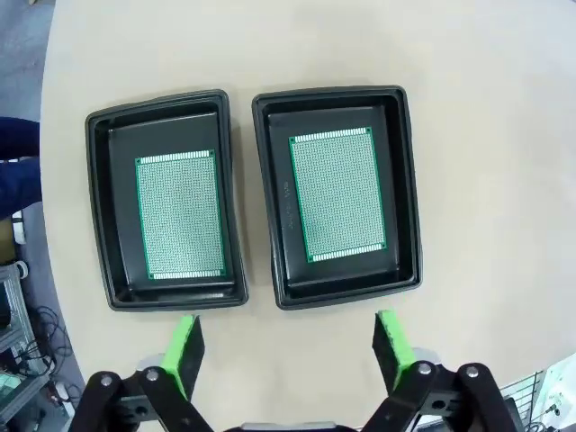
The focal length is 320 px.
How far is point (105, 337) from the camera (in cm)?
31.1
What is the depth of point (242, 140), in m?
0.292
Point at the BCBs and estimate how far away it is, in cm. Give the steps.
Pixel: (337, 193)
Edges: (329, 132), (347, 254)
Span in pixels = sqrt((347 - 329)^2 + (254 - 132)^2) = 123 px
Real span: about 11.9 cm
Depth = focal length * real span / span in pixels = 320 * 11.9 / 123 = 31.0 cm
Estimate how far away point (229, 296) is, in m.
0.284
